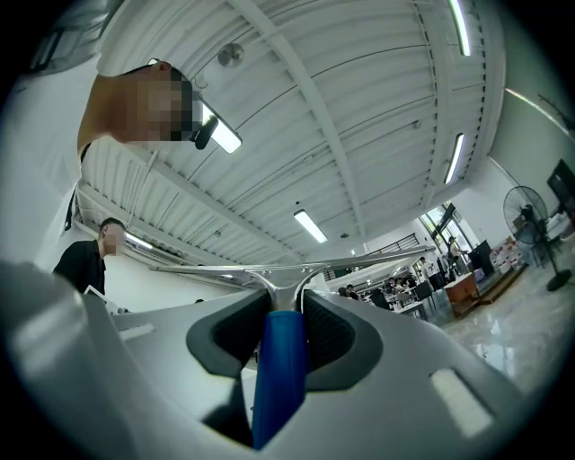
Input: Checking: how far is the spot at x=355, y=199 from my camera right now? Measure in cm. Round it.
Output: Around 216 centimetres.
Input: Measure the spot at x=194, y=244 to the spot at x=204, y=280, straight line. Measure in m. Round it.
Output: I get 1.86 metres.
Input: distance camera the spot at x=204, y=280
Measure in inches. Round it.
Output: Looks like 163 inches.
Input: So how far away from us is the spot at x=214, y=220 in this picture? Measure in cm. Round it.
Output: Close to 244 centimetres.
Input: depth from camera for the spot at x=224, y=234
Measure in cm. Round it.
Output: The camera is 287 centimetres from the spot at x=224, y=234.
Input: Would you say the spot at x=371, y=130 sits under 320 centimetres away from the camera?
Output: yes
